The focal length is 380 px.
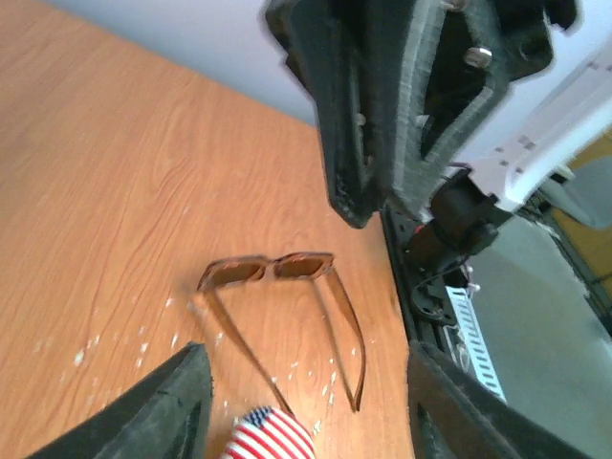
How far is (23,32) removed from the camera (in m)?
0.466

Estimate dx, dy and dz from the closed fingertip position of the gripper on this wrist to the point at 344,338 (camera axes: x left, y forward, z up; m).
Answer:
(-0.043, 0.298, -0.078)

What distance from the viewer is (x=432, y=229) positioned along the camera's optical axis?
19.27 inches

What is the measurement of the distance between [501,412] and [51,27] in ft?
2.138

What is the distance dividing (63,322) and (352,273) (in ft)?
1.007

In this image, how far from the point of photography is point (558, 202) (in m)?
1.421

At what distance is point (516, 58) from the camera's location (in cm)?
13.0

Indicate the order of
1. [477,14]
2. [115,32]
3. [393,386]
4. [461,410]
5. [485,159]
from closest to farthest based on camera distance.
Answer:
[461,410] < [477,14] < [393,386] < [485,159] < [115,32]

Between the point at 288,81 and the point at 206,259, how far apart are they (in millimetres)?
416

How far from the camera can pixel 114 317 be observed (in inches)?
11.57

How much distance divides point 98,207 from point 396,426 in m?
0.351

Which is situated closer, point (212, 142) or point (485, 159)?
point (485, 159)

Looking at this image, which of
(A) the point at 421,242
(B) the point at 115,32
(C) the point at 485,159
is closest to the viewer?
(C) the point at 485,159

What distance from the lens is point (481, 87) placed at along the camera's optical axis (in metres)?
0.125

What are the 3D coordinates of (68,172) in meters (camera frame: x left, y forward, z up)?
(0.229, 0.362, 0.057)

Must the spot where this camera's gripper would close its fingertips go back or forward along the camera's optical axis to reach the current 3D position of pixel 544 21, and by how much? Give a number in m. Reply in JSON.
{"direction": "forward", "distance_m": 0.029}

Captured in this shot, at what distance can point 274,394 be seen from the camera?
0.316m

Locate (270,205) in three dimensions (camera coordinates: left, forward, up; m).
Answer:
(0.041, 0.476, 0.032)

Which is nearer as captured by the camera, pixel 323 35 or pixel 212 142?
pixel 323 35

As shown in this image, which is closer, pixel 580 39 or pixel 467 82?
pixel 467 82

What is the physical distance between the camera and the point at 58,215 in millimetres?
328

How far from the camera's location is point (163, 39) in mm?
610

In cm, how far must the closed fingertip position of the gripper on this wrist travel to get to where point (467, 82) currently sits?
10.6

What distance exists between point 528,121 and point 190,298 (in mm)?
394

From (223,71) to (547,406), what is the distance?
69.8 centimetres

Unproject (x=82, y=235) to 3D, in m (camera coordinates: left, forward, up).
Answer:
(0.194, 0.326, -0.004)

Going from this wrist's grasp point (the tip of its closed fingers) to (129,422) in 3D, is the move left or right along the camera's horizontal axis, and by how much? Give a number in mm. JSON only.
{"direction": "left", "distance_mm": 29}
